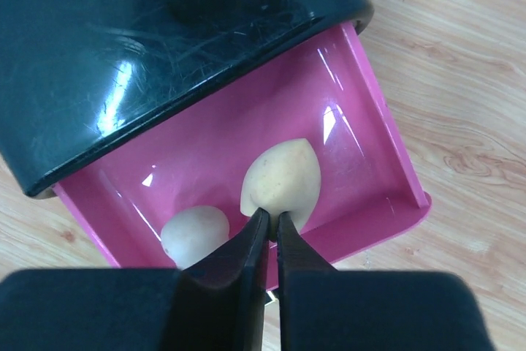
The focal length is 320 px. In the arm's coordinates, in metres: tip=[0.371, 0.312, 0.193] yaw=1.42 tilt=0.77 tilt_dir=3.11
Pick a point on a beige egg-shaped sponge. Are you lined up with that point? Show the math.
Beige egg-shaped sponge: at (286, 178)
Spot straight below the gripper: (298, 176)
Gap right in the image: about 0.007 m (as if seen from straight overhead; perspective puts the point's pixel left of the landing spot)
Gap up in the image: about 0.018 m
Image right, in the arm's axes = (cos(yaw), sin(yaw)) = (cos(1.42), sin(1.42)) = (0.150, 0.989)
Image up, in the arm's axes = (-sin(yaw), cos(yaw)) = (-0.989, 0.150)
Move = gap right * image right + gap up * image up = 0.007 * (0.150, 0.989) + 0.018 * (-0.989, 0.150) = (-0.017, 0.010) m
Target = tip + move = (0.371, 0.312) + (-0.017, 0.010) = (0.354, 0.322) m
Length of the move = sqrt((-0.017)^2 + 0.010^2) = 0.01972 m
Lined up (within 0.02 m)? 0.01972 < 0.02, so yes
